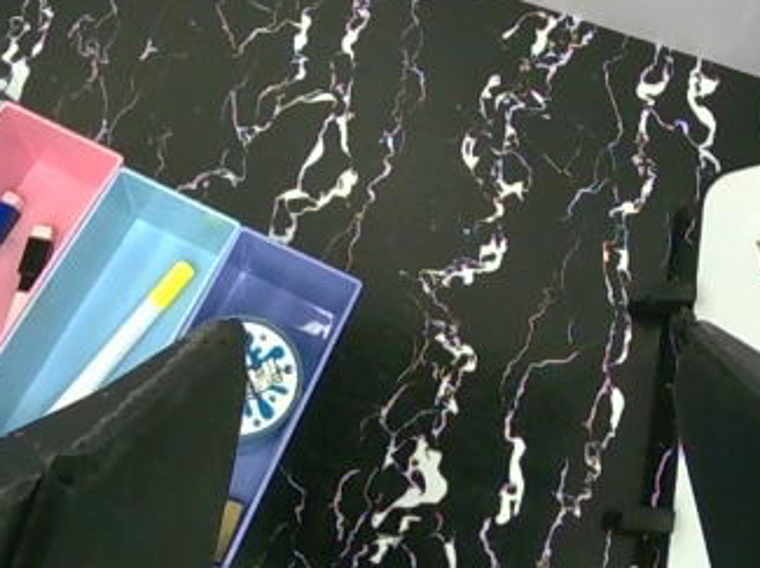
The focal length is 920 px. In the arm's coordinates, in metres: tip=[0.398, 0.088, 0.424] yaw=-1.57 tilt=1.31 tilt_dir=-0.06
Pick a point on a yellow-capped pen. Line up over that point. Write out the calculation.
Yellow-capped pen: at (181, 272)
Going straight down, the gripper lands at: (314, 555)
Error right in the image ≈ -0.090 m
Error up in the image ≈ 0.157 m
Image right, in the arm's axes = (cos(yaw), sin(yaw)) = (cos(-1.57), sin(-1.57)) = (0.001, -1.000)
Image up, in the arm's axes = (-sin(yaw), cos(yaw)) = (1.000, 0.001)
Move = error right · image right + error up · image up = -0.090 · (0.001, -1.000) + 0.157 · (1.000, 0.001) = (0.157, 0.090) m
Target = tip + move = (0.398, 0.088) + (0.157, 0.090) = (0.555, 0.178) m
Distance to move = √(0.157² + 0.090²) = 0.181 m
Lined up to begin with (within 0.02 m)? 0.181 ≥ 0.02, so no
